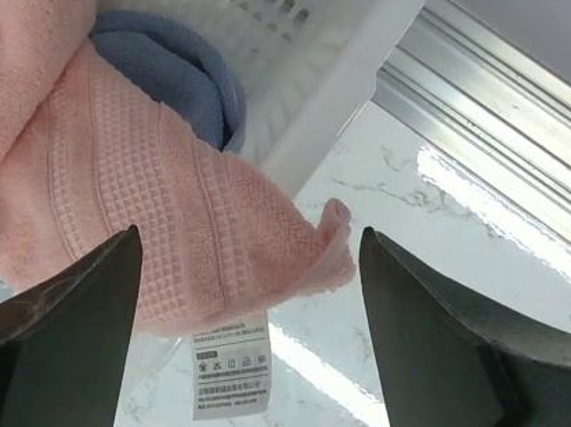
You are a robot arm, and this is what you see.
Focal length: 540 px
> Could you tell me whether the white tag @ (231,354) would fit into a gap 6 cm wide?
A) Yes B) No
A)
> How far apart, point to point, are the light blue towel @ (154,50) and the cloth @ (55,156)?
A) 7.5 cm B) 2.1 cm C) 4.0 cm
A)
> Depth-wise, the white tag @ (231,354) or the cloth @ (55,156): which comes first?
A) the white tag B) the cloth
A)
